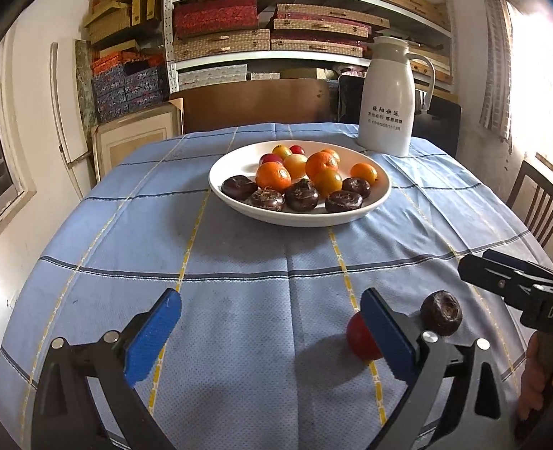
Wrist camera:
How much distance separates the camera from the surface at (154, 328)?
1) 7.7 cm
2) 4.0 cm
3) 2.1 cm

1

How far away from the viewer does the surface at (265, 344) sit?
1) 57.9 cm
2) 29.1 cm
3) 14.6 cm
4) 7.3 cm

3

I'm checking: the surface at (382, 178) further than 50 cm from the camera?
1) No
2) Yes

1

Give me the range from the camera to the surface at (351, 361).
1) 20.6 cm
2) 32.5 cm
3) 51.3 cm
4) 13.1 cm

4

